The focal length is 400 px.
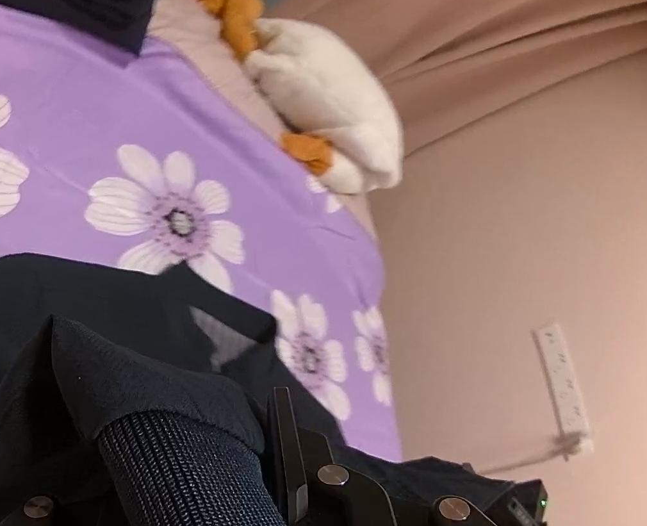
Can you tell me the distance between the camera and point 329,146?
824 mm

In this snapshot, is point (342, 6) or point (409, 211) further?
point (409, 211)

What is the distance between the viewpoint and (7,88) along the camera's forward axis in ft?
0.90

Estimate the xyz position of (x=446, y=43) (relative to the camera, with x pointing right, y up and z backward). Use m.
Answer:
(0.476, 0.799, -1.241)

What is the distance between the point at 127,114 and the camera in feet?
1.45

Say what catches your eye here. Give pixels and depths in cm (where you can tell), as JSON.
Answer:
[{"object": "dark navy garment", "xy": [78, 334]}, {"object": "white plush duck", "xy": [328, 97], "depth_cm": 75.6}, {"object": "wall socket strip", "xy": [565, 378], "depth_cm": 99.0}, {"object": "purple flowered bedsheet", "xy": [14, 52], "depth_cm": 29.0}]

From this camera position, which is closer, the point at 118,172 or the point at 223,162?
the point at 118,172

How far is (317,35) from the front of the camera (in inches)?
29.08

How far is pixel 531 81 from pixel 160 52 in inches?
60.12

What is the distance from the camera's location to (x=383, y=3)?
1.11m

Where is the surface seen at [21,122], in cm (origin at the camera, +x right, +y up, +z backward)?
(-28.3, 14.8, -28.3)

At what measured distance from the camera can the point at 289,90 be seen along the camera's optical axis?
75.0 centimetres

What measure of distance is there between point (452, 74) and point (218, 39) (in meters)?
1.02

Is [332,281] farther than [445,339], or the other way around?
[445,339]

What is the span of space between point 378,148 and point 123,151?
22.37 inches

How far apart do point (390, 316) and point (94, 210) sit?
1161 mm

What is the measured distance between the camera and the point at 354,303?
0.89m

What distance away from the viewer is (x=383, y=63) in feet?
4.30
